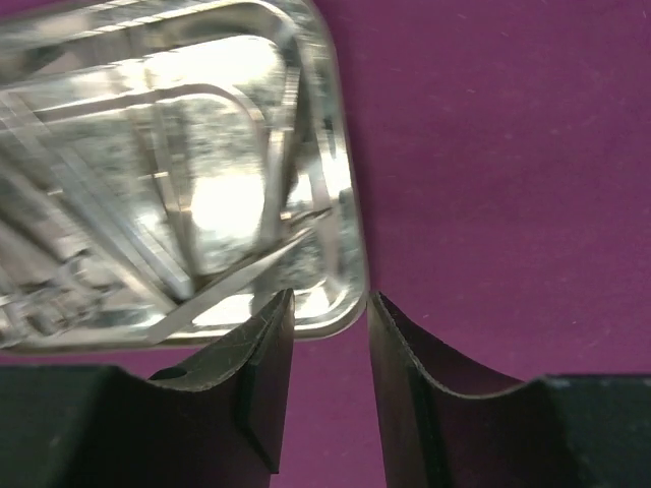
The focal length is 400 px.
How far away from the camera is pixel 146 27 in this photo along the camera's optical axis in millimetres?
155

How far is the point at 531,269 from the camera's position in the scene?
19.0 cm

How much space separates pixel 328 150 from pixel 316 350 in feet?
0.372

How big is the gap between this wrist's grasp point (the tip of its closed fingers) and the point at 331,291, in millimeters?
51

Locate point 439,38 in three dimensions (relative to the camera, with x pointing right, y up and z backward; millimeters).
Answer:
(40, 80, -149)

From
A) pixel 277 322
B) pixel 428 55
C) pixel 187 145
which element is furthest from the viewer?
pixel 187 145

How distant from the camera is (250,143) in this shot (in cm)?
17.2

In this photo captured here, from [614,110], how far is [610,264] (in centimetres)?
7.1

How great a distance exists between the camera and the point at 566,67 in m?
0.149

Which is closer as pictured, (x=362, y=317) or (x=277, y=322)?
(x=277, y=322)

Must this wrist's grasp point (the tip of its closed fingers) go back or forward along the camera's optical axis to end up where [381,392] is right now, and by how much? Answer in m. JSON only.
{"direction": "back", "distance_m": 0.047}

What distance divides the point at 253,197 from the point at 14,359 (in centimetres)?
20.1

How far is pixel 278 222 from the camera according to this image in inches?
7.35

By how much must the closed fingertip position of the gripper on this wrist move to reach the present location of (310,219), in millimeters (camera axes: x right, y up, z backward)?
(-9, 32, -35)

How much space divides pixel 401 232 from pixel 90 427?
16.6 cm

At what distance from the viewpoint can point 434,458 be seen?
0.198 ft

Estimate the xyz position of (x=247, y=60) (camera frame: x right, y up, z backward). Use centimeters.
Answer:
(-3.4, 7.5, -15.7)

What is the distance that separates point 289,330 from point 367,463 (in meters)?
0.182

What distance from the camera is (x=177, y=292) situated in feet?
0.691

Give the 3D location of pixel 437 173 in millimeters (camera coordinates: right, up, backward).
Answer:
(45, 33, -173)

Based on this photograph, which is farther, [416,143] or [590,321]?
[590,321]

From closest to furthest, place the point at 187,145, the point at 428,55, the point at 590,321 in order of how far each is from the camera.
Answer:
the point at 428,55 < the point at 187,145 < the point at 590,321

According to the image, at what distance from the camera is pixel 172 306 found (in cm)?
21.5

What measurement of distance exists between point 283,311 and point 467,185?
0.338ft

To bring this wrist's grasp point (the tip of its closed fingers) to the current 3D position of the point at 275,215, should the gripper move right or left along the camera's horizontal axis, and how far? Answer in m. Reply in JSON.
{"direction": "left", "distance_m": 0.026}

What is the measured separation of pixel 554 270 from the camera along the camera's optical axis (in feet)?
0.619

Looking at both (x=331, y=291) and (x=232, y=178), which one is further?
(x=331, y=291)
